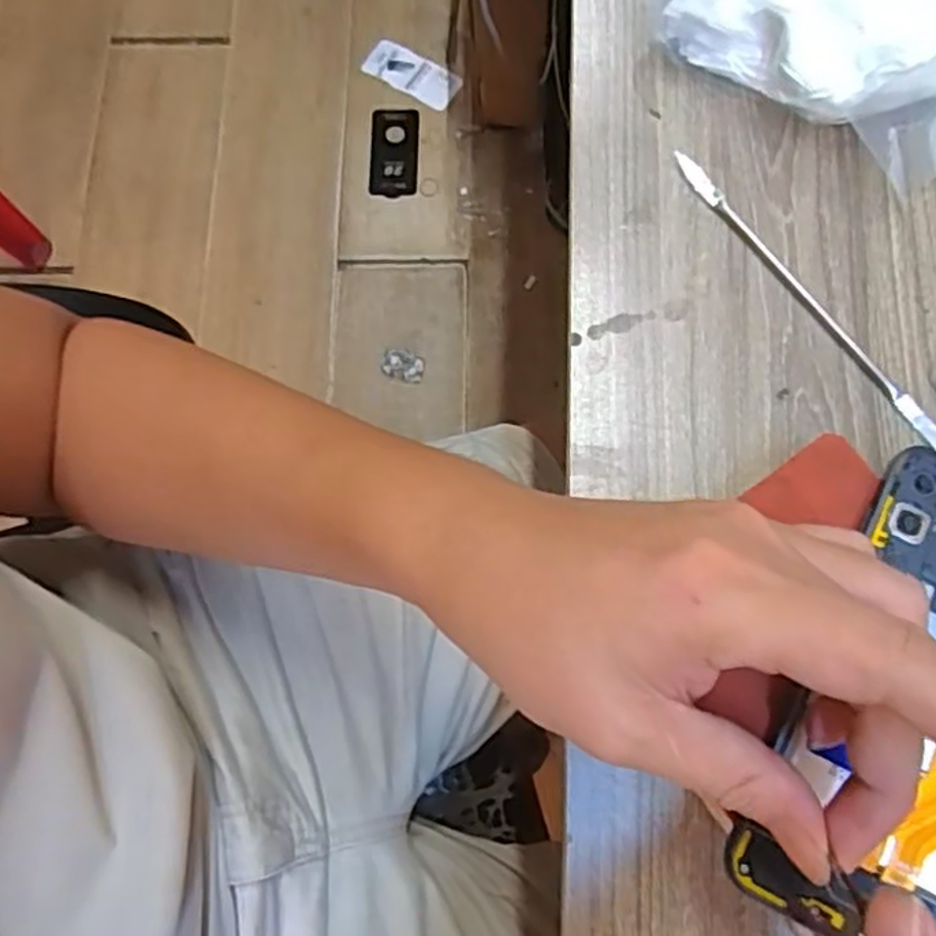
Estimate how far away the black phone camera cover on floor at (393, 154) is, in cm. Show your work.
Edge pixels: (395, 109), (392, 199)
True span ≈ 13.7 cm
Span in the image = √((395 − 392)² + (199 − 109)²) = 90 px
Focal length ≈ 820 px
Distance from the camera = focal length × true span / span in the image = 820 × 13.7 / 90 = 124.8 cm
